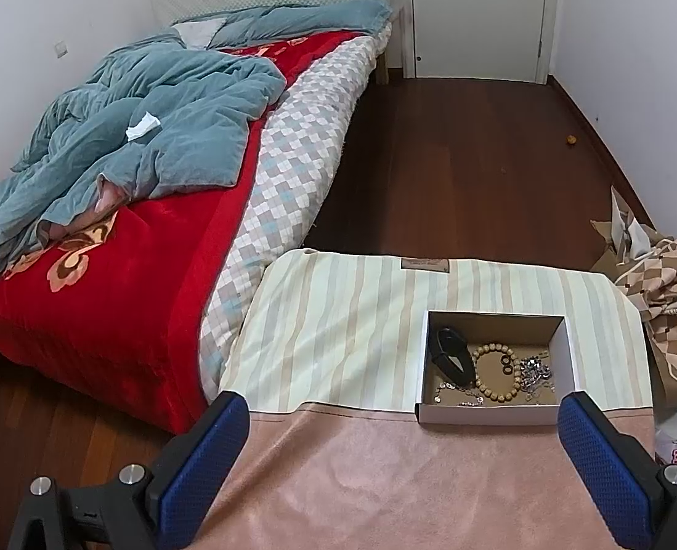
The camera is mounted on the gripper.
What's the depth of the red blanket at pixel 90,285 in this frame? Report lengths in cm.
~59.5 cm
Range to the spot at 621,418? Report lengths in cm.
~35.1 cm
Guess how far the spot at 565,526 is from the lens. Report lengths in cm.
~29.2 cm
